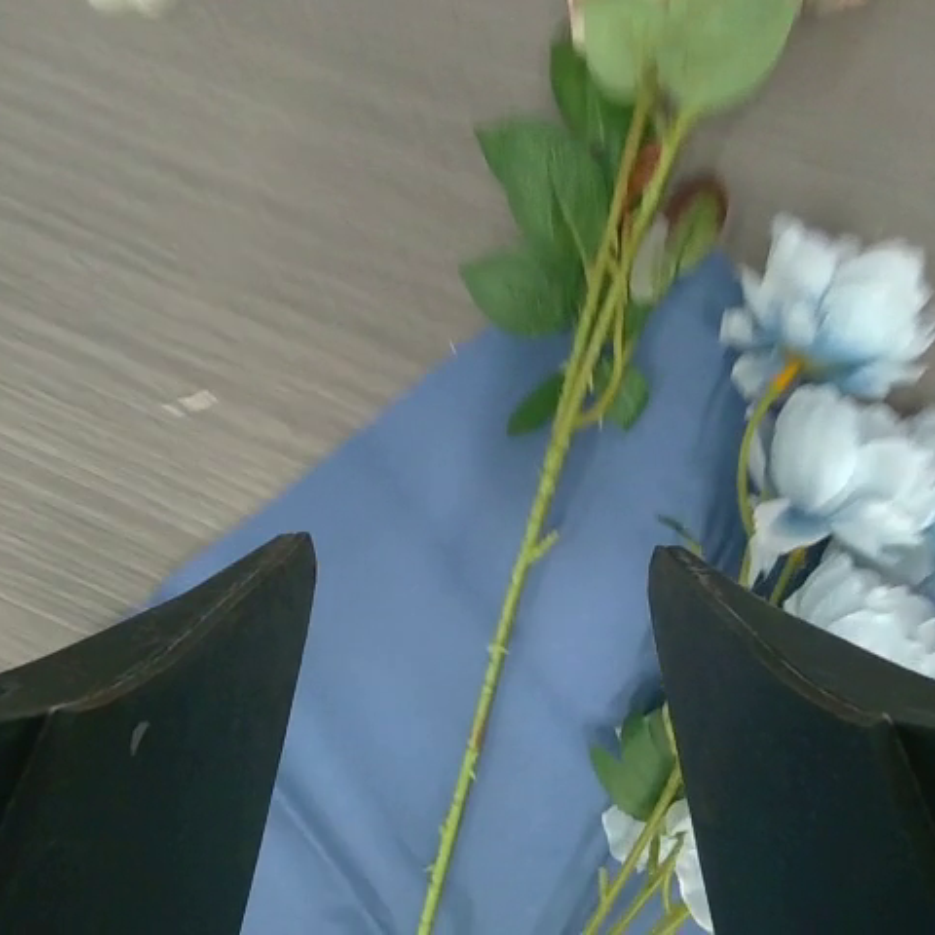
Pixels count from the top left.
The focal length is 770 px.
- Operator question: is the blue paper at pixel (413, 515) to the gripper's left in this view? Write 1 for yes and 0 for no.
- 1
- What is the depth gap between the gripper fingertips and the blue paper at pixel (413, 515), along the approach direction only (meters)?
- Roughly 0.096 m ahead of the tips.
